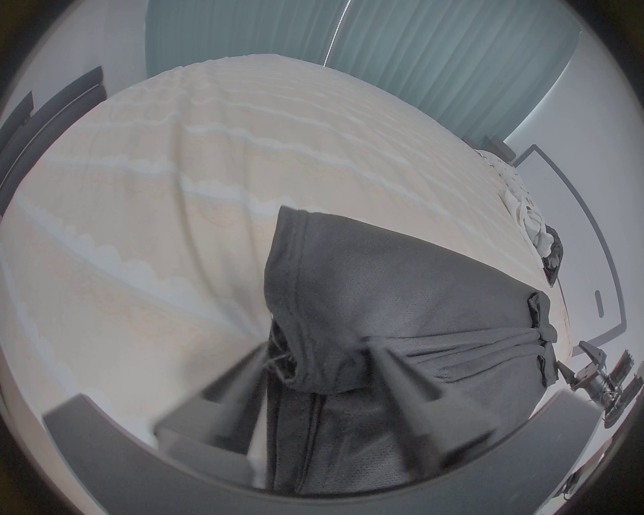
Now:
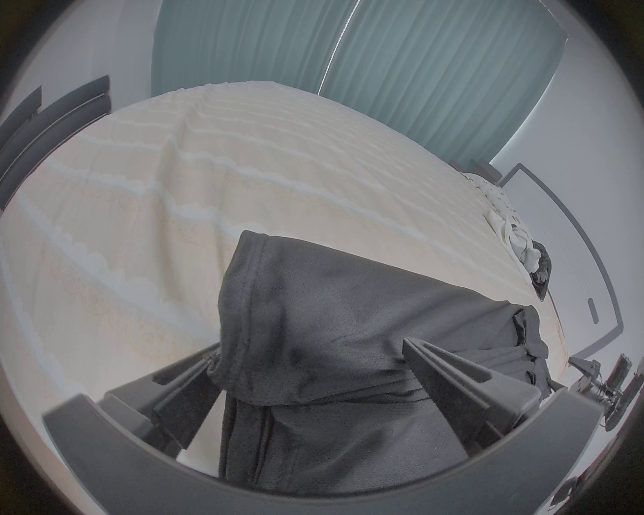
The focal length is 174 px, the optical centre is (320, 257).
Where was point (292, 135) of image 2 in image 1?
[307, 105]
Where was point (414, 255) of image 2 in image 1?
[441, 234]
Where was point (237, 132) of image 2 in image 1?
[249, 103]
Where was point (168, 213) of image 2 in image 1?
[182, 190]
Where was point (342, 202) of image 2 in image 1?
[369, 175]
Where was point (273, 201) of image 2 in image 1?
[298, 173]
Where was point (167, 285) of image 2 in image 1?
[189, 272]
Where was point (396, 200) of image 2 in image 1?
[420, 175]
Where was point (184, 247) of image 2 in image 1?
[204, 227]
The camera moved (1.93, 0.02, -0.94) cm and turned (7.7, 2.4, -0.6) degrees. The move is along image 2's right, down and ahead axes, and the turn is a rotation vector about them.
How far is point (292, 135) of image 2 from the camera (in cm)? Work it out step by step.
Match in image 1: (307, 105)
Lens distortion: too large to triangulate
Depth: about 24.8 cm
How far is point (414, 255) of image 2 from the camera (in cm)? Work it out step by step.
Match in image 1: (441, 234)
Lens distortion: too large to triangulate
Depth: about 17.6 cm
